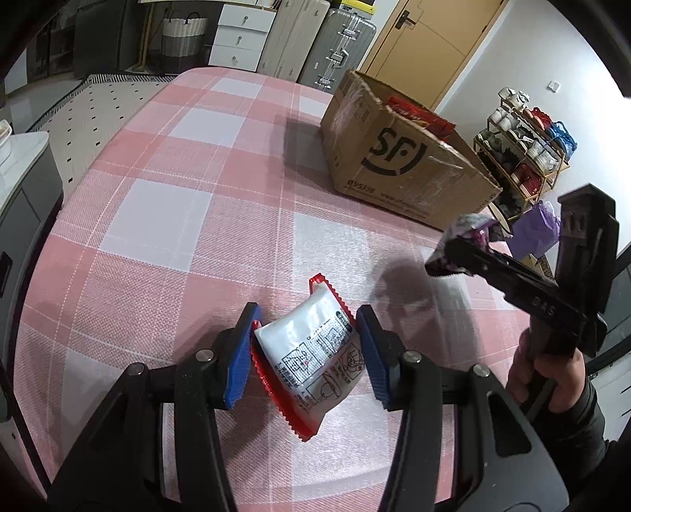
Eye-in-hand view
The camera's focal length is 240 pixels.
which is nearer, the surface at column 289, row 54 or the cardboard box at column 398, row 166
Comparing the surface at column 289, row 54 with the cardboard box at column 398, row 166, the nearer to the camera is the cardboard box at column 398, row 166.
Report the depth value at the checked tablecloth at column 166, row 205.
The camera is separated from the checked tablecloth at column 166, row 205 by 18.9 cm.
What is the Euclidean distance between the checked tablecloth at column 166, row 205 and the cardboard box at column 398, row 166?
A straight line from the checked tablecloth at column 166, row 205 to the cardboard box at column 398, row 166 would be 24.2 cm long.
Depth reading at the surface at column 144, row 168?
Looking through the camera, the surface at column 144, row 168 is about 20.0 cm away.
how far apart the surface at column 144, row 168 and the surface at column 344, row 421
As the crow flies, the surface at column 144, row 168 to the surface at column 344, row 421 is 29.5 cm.
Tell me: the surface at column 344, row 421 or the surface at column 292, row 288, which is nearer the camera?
In the depth comparison of the surface at column 344, row 421 and the surface at column 292, row 288, the closer one is the surface at column 344, row 421.
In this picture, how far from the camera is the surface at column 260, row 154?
Along the camera's viewing axis, the surface at column 260, row 154 is 27.9 cm out.
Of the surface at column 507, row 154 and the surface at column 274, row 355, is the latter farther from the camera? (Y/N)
N
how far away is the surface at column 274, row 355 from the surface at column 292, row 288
The segment joining the surface at column 292, row 288 and the surface at column 274, row 355 has a length of 10.1 cm.
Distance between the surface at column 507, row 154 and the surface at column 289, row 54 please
Between the surface at column 507, row 154 and the surface at column 289, row 54, the distance is 215.1 cm.
